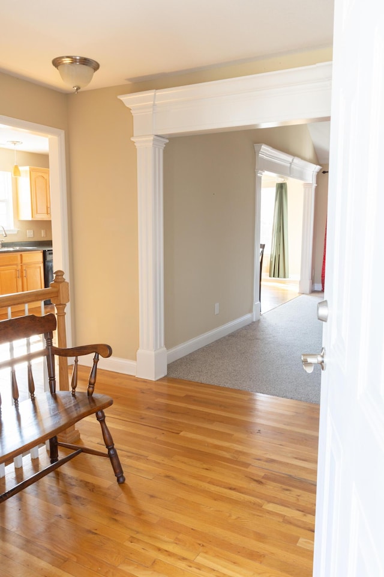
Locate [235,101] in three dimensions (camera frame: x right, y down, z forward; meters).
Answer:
(0.31, -1.33, 3.25)

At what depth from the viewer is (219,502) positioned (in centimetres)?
223

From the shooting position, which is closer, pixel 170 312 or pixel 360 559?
pixel 360 559

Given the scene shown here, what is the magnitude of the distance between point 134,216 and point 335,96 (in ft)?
9.40

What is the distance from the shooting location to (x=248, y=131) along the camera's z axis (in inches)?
220

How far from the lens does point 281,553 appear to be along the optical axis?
6.21 feet

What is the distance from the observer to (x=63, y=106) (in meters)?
4.07

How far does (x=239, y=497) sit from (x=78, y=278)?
2.63 metres

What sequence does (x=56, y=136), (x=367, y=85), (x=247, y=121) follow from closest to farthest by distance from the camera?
1. (x=367, y=85)
2. (x=247, y=121)
3. (x=56, y=136)

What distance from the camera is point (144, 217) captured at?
149 inches

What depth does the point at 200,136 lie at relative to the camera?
4617mm

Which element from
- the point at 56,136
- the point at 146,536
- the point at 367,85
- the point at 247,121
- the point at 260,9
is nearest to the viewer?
the point at 367,85

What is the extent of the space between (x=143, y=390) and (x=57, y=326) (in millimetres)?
1235

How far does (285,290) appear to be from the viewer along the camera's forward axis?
29.7 feet

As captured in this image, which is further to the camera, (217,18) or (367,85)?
(217,18)

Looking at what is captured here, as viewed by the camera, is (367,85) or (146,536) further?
(146,536)

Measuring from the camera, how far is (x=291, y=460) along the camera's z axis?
8.62ft

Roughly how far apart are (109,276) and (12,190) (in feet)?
13.6

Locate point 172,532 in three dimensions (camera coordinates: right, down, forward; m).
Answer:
(-0.09, 1.08, 2.01)

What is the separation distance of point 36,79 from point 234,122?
66.2 inches

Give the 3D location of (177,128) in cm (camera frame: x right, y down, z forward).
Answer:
(-11, -125, 354)

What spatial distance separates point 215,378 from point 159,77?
2539mm

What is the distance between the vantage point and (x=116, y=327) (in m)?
4.11
